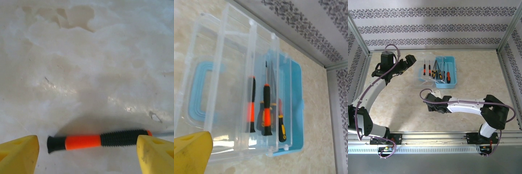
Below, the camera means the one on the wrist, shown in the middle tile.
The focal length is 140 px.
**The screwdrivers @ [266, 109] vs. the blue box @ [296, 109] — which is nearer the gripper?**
the screwdrivers

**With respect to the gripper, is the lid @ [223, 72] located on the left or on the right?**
left

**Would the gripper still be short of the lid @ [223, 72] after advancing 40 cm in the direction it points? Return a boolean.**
false

